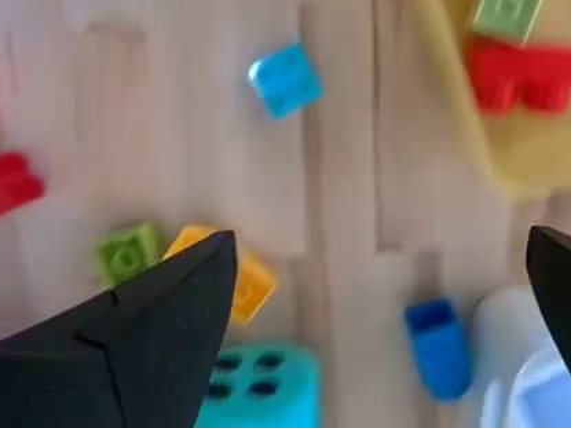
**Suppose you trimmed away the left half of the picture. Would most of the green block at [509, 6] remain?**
yes

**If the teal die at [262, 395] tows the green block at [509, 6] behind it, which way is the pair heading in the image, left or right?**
left

